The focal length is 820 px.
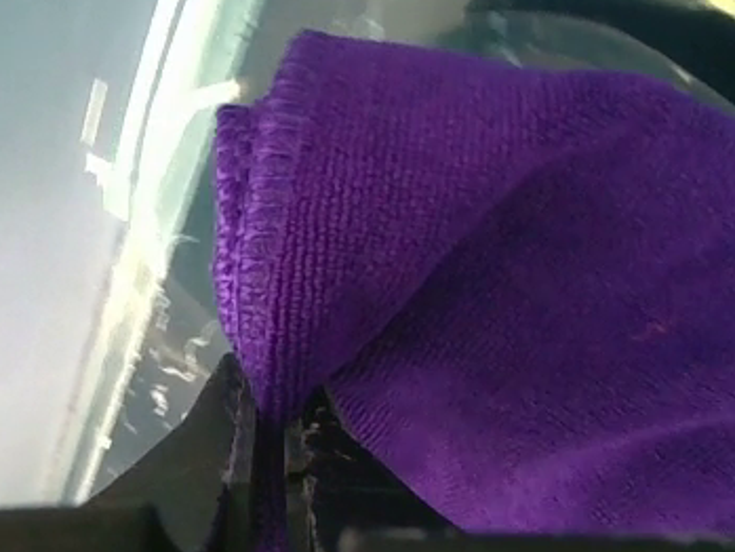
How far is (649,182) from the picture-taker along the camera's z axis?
13.9cm

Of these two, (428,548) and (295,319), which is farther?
(295,319)

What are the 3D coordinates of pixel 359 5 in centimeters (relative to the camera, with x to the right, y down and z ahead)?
(-0.2, -5.8, 17.6)

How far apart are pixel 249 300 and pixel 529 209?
0.173ft

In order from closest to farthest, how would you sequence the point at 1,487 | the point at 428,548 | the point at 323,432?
the point at 428,548, the point at 323,432, the point at 1,487

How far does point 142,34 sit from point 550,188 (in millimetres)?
103

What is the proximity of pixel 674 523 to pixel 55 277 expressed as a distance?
0.612 feet

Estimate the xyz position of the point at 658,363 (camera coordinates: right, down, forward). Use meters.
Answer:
(0.048, 0.014, 0.140)

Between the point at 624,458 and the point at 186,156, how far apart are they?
0.136 metres

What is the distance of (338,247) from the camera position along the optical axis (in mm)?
118

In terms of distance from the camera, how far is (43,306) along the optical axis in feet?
0.842

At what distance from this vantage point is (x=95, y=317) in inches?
10.59

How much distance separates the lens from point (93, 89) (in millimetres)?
193

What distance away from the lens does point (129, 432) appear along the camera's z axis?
0.284 m

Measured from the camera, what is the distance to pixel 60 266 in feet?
0.797

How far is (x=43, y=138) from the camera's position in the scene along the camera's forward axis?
195mm

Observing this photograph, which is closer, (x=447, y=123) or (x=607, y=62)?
(x=447, y=123)

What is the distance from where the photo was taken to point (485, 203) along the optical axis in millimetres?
133

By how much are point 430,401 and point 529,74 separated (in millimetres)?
57

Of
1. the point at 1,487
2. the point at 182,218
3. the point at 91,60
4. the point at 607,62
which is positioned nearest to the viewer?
the point at 607,62

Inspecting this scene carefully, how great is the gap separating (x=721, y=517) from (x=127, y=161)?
164 millimetres

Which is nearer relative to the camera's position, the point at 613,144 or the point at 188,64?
the point at 613,144

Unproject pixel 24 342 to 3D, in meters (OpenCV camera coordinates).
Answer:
(-0.116, 0.022, 0.267)
